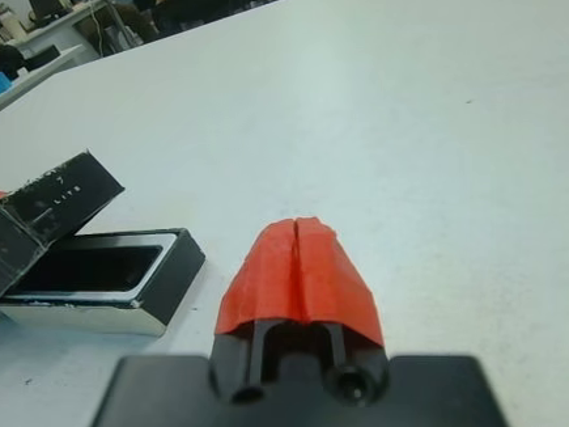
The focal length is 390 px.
Which has the larger distance to the camera, the spot at x=564, y=173 or the spot at x=172, y=156? The spot at x=172, y=156.
Distance of the spot at x=451, y=288 from the lens? 5.3 inches.
How much depth separates the spot at x=500, y=307 from the spot at x=137, y=343? 1.8 inches.
Distance of the spot at x=491, y=287 from the lens? 5.1 inches.
Give me the depth of the spot at x=387, y=17. 16.8 inches.
Quick check: how far is the spot at x=137, y=343 from the spot at x=387, y=17? 15.8 inches.
